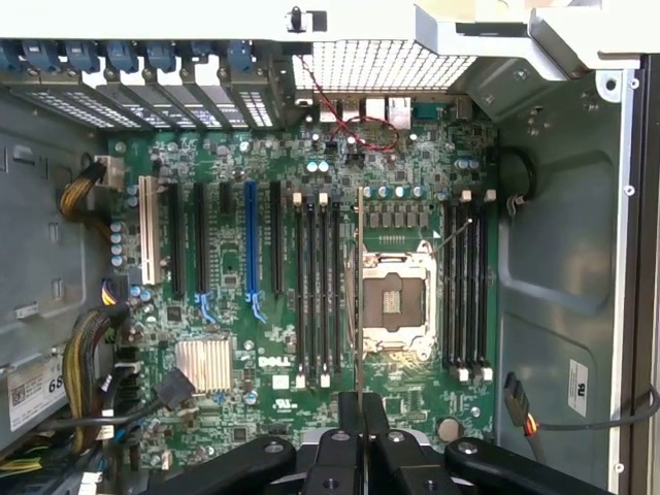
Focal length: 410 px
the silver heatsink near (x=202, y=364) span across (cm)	4.4
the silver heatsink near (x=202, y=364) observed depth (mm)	337
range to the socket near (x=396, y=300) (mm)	346
